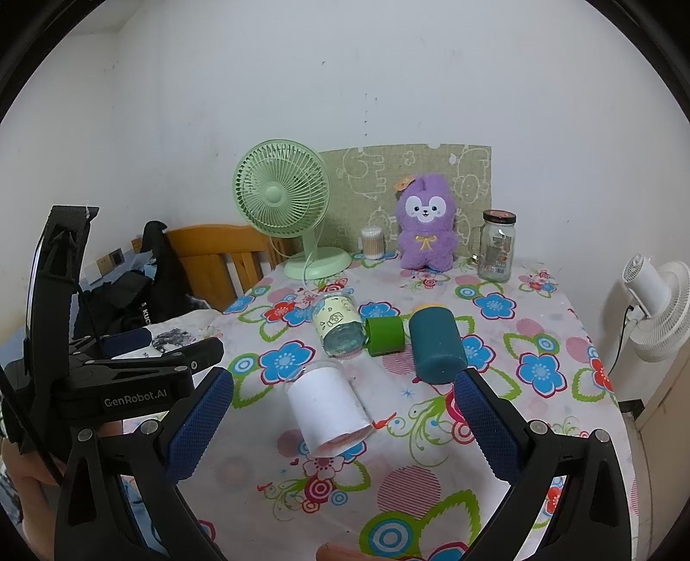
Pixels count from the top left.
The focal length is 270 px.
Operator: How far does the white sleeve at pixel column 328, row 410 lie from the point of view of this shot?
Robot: about 8.9in
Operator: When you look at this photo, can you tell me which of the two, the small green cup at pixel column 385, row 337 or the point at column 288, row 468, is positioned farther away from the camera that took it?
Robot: the small green cup at pixel column 385, row 337
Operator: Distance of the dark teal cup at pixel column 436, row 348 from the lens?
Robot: about 11.6in
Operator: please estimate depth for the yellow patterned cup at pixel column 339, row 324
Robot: about 13.7in
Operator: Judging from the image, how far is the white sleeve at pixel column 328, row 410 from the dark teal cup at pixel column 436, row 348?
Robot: about 5.8in
